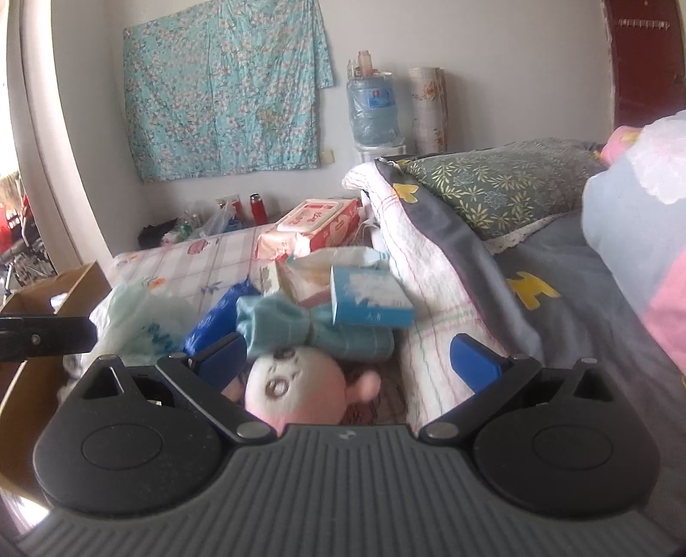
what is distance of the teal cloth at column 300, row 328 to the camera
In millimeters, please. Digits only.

259

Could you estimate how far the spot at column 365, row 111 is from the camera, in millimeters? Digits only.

1545

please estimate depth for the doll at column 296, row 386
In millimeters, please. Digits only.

219

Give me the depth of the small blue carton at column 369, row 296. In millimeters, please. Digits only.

288

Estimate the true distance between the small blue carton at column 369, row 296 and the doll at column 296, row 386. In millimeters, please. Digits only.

108

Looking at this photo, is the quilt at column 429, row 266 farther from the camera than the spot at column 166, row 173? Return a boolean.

False

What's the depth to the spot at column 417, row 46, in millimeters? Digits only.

1542

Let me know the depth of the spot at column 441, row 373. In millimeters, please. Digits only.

235

